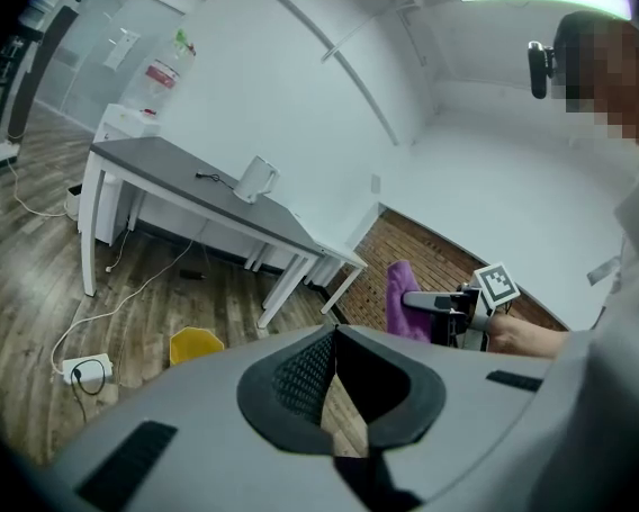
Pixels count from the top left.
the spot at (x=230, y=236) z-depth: 4.8 feet
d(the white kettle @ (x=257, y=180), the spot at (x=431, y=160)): 6.1 feet
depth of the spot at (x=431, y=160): 4.9 feet
